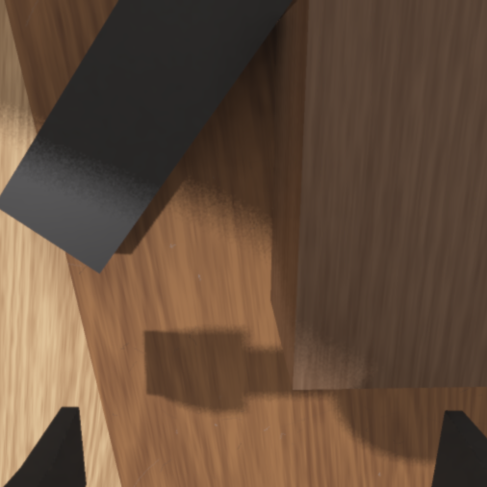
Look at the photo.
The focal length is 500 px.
I'm teleoperating. How do I nudge the gripper in its own frame to get to the block at (131, 117)? Measure in centimeters. 3.2 centimeters to the left; 7.9 centimeters up; 2.5 centimeters forward
If the end effector travels 9 centimeters straight along where it's pointed, does it stop short of the spot at pixel (405, 417)? Yes or no? no
how far left right up down to get on the spot at pixel (28, 49)
Measure in centimeters. 6.2 centimeters to the left; 9.6 centimeters up
Along the approach direction, how far is the spot at pixel (389, 406) past the fingertips? Measure in centimeters. 4.5 centimeters
